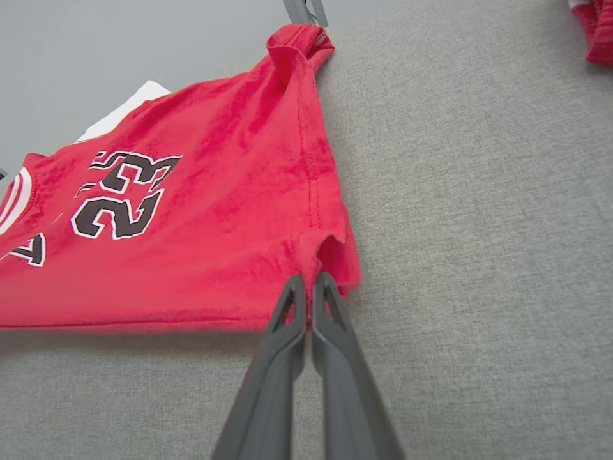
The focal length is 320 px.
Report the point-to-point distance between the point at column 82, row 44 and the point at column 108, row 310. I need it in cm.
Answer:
about 77.3 cm
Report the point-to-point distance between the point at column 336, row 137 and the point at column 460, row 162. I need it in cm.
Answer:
about 8.5 cm
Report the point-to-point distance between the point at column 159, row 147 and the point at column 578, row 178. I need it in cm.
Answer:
about 31.3 cm
